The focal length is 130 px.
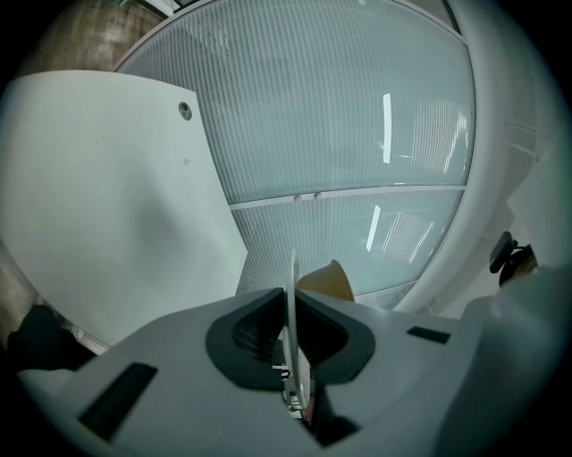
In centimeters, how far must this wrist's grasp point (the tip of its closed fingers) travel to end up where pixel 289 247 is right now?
75.8

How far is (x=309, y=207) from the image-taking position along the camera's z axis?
2.333 ft

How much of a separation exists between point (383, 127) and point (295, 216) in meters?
0.645

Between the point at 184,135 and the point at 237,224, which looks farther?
the point at 237,224

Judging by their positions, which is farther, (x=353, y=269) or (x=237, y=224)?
(x=353, y=269)

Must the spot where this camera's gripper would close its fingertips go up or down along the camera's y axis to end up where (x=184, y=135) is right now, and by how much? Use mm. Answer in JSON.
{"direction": "up", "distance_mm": 343}

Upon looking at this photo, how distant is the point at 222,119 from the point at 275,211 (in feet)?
1.688

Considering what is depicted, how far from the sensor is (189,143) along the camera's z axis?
338 mm

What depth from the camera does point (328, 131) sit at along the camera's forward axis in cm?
50.5

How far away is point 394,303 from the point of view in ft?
4.809

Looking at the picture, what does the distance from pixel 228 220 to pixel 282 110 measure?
54.2 centimetres

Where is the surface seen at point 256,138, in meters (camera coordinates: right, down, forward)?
(-0.131, -0.393, 0.525)

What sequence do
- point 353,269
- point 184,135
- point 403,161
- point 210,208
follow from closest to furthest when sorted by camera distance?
point 184,135 < point 210,208 < point 403,161 < point 353,269

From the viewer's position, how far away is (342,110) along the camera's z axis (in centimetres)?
44.6

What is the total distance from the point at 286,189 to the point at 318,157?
218mm

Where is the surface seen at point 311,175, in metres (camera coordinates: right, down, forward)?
(0.120, -0.253, 0.620)

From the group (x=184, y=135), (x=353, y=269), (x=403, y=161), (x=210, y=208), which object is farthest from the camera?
(x=353, y=269)

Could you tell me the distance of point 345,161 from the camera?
1.890ft

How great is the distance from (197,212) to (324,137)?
1.940 feet

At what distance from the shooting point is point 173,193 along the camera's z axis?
295 millimetres

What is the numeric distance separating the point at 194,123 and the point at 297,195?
528 millimetres

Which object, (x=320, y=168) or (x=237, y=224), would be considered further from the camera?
(x=237, y=224)

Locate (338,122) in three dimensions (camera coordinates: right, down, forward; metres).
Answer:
(0.225, -0.459, 0.480)

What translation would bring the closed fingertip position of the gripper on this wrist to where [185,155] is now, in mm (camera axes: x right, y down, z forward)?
(-320, -276, 219)

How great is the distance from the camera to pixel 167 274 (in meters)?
0.254

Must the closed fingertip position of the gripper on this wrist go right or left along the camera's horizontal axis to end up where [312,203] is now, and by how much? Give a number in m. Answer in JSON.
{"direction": "right", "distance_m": 0.128}

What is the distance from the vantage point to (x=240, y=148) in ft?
1.787
